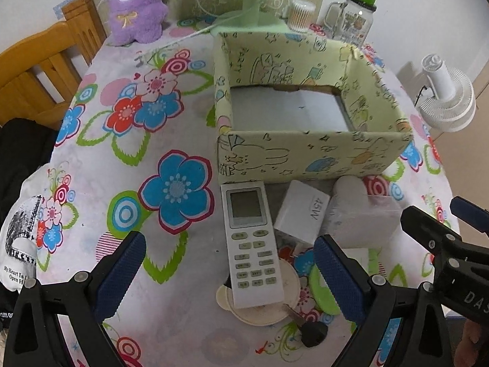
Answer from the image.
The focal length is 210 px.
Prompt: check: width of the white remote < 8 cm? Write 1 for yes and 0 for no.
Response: 1

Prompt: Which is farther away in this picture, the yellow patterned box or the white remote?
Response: The yellow patterned box is further away.

